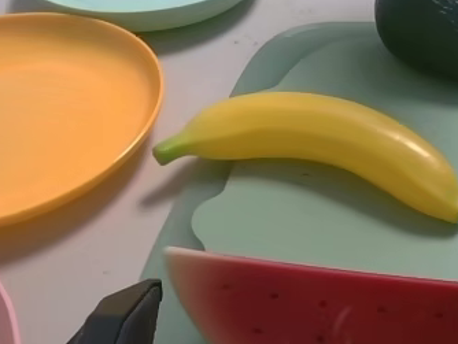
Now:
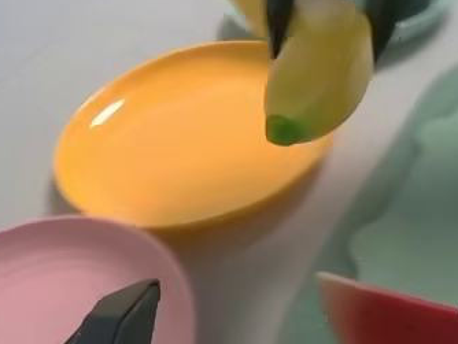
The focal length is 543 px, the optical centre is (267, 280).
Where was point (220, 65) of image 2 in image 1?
[16, 40]
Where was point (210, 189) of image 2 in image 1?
[22, 179]
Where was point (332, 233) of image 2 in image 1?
[171, 214]
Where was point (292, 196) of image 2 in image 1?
[121, 179]
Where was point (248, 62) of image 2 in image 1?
[51, 36]
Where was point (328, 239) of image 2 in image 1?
[167, 220]
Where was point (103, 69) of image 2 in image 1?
out of view
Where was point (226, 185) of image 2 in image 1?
[41, 172]
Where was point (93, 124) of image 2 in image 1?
out of view
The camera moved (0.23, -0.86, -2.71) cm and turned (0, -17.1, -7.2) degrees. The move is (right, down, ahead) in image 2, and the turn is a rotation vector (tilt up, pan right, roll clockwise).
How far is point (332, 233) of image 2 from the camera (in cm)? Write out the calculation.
Same point in image 1: (171, 214)
Lens distortion: small
Corrected for the turn = (171, 214) rotated by (0, 17.1, 7.2) degrees = (343, 213)
Parallax in y = 213 - 233 = -20 px
Pixels from centre = 213 - 280 = -67 px
Depth = (focal length * move down - pixels from centre * move ahead) / parallax = (543 * (-0.86) - (-67) * (-2.71)) / (-20) = (-466.98 - 181.57) / (-20) = -648.55 / (-20) = 32.4 cm
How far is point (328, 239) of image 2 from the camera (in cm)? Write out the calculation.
Same point in image 1: (167, 220)
Lens distortion: small
Corrected for the turn = (167, 220) rotated by (0, 17.1, 7.2) degrees = (338, 219)
Parallax in y = 219 - 239 = -20 px
Pixels from centre = 219 - 280 = -61 px
Depth = (focal length * move down - pixels from centre * move ahead) / parallax = (543 * (-0.86) - (-61) * (-2.71)) / (-20) = (-466.98 - 165.31) / (-20) = -632.29 / (-20) = 31.6 cm
